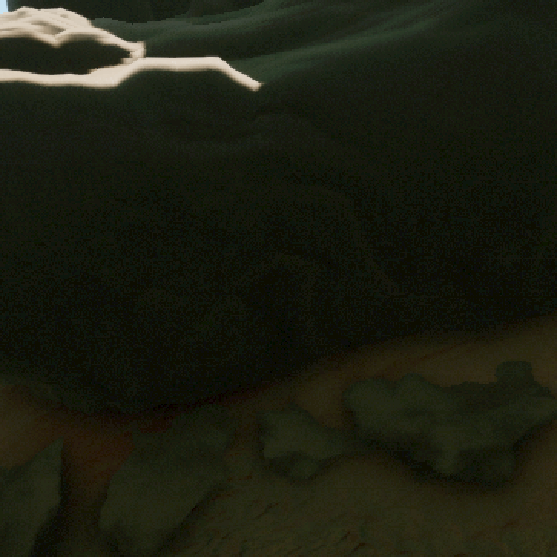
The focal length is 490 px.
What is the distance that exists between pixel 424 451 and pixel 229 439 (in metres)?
4.16

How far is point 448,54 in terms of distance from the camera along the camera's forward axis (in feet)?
23.9

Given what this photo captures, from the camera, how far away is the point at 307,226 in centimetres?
1005

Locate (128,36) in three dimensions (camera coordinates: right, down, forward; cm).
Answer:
(-389, -630, 1211)

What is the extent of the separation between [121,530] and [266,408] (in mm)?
3538

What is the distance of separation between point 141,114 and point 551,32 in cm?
684

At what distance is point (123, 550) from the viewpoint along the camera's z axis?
925cm

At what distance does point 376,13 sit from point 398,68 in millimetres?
3554

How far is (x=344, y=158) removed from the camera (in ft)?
28.3

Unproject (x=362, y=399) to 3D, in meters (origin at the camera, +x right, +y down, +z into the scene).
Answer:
(1.67, 2.33, 10.01)

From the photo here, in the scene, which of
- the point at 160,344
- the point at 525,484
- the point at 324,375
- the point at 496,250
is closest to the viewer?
the point at 525,484

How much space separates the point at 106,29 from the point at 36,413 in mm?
9696

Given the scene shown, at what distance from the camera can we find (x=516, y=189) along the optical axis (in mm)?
8057

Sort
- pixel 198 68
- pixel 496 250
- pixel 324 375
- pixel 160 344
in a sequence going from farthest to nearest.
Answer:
pixel 324 375 → pixel 160 344 → pixel 496 250 → pixel 198 68

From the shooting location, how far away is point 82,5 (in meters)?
24.6

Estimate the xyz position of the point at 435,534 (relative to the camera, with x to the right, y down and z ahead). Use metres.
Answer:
(2.36, 3.79, 7.85)

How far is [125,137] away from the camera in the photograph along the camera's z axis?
8.22m

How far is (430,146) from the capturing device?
315 inches

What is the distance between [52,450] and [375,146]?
9353 mm

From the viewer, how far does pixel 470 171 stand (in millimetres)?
8149

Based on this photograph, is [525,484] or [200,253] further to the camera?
[200,253]

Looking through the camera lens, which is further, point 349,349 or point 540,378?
point 349,349

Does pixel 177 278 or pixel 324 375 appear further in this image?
pixel 324 375
